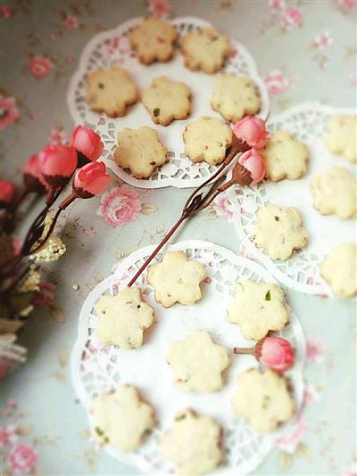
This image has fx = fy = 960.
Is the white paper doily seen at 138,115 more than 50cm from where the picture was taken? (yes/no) Yes.
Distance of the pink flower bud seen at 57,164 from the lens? From the viewpoint of this photo, the pink flower bud seen at 57,164 is 64.4cm away.
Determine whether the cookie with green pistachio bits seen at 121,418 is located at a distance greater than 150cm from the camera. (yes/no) No.
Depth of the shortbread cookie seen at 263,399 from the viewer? The shortbread cookie seen at 263,399 lies at roughly 65.4cm from the camera.
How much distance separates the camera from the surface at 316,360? The distance from the camera to the surface at 316,360 comes out to 67.3cm.
